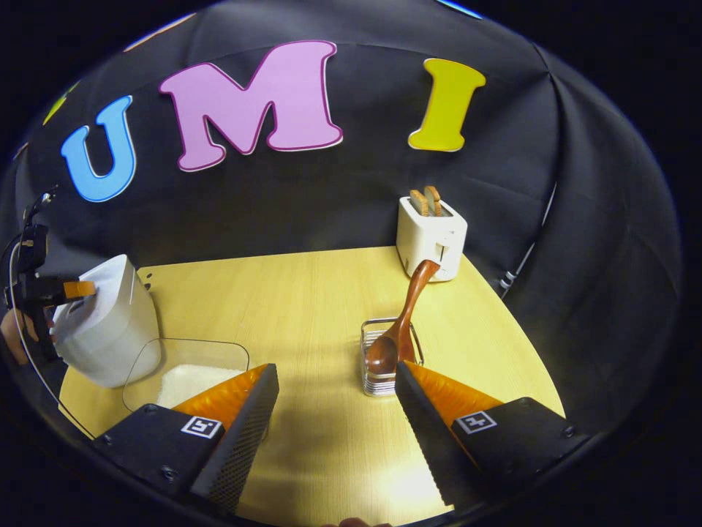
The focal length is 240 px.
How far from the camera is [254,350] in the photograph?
384mm

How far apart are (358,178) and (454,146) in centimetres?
27.1

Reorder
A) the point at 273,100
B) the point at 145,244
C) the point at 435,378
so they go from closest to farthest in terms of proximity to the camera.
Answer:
1. the point at 435,378
2. the point at 273,100
3. the point at 145,244

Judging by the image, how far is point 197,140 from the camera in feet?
1.12

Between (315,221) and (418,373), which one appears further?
(315,221)

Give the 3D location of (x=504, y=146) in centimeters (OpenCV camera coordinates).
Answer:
(41.7, -35.1, 44.9)

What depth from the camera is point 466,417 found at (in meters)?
0.07

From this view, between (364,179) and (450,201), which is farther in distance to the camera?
(450,201)

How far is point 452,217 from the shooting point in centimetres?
48.3

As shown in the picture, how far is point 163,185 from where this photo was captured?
39.3cm

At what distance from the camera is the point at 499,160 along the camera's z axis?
48.2 centimetres

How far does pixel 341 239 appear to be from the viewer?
0.64 m

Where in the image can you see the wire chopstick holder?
(380, 386)

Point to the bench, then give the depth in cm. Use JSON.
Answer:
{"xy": [297, 307], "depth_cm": 48.6}

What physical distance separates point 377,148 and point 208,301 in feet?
1.86

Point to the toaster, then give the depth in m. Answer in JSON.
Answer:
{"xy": [430, 236], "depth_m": 0.471}

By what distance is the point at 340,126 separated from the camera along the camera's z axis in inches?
15.82

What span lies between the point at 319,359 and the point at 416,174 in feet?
1.68

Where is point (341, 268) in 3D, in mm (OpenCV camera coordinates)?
(-23, 14, 603)

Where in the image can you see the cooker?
[107,329]

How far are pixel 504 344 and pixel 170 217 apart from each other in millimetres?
840
